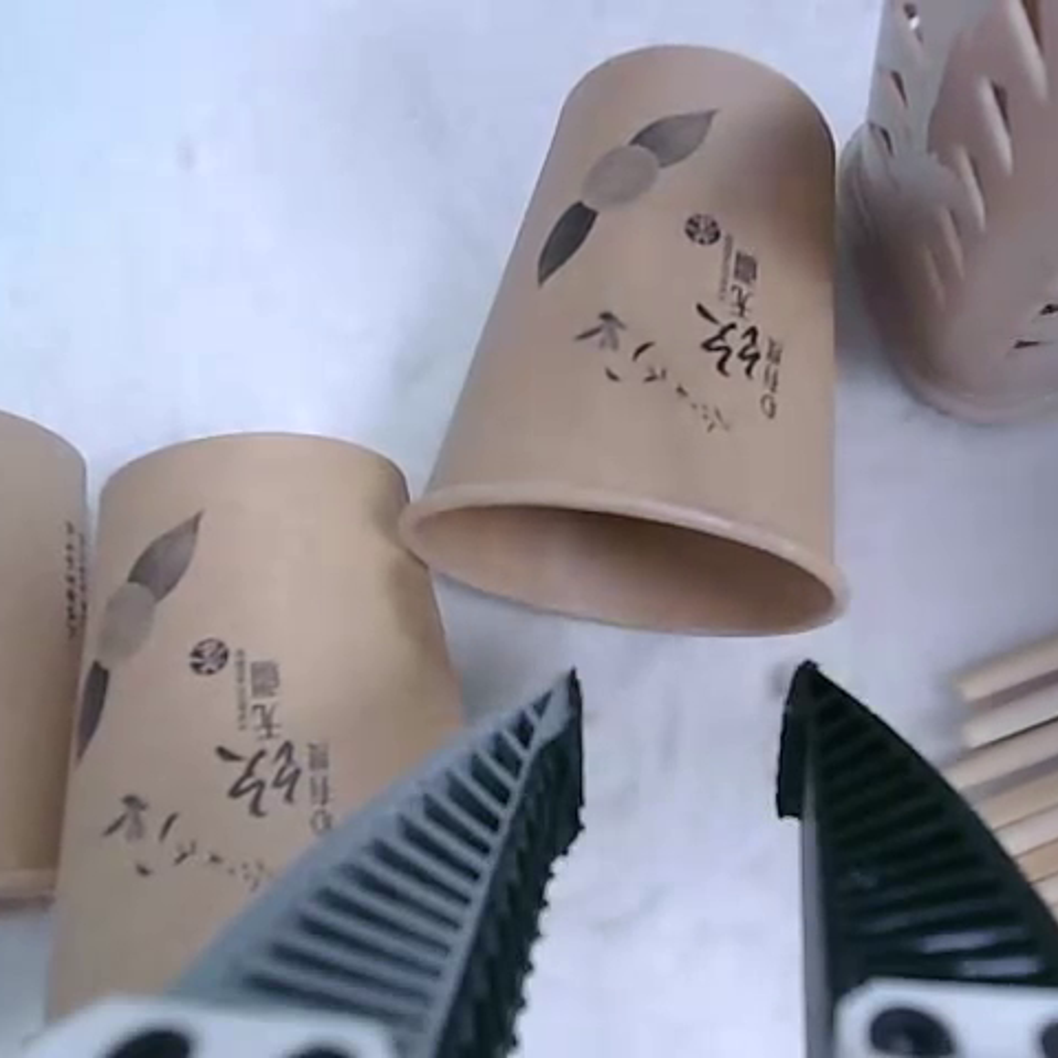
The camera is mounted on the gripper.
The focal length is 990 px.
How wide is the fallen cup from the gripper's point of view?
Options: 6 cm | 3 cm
6 cm
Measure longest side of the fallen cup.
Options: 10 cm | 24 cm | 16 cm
10 cm
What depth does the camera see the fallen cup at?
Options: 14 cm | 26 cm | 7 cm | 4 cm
14 cm
